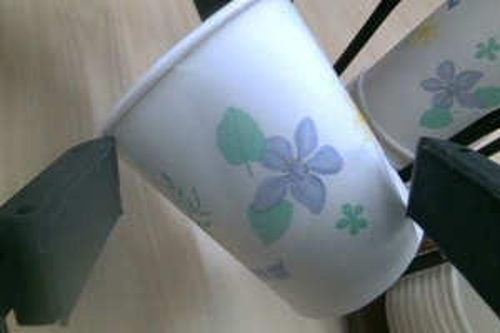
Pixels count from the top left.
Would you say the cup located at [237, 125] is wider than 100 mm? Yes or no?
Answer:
No
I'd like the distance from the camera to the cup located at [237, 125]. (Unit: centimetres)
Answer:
9.1 cm
